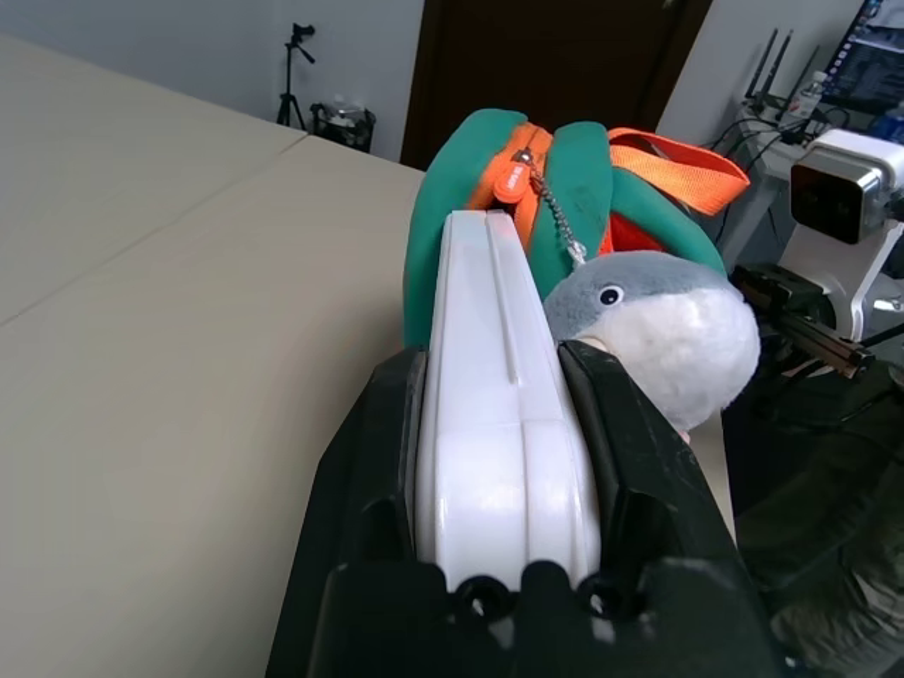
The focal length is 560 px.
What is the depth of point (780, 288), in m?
0.288
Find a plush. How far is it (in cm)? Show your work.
Pixel: (670, 317)
Edge pixels: (583, 265), (744, 385)
Span in the image = sqrt((744 - 583)**2 + (385 - 265)**2) = 201 px
Physical span ~ 6.6 cm
Distance from the camera = focal length * physical span / span in the image = 560 * 6.6 / 201 = 18.4 cm
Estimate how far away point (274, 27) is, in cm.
236.0
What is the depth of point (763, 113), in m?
1.753
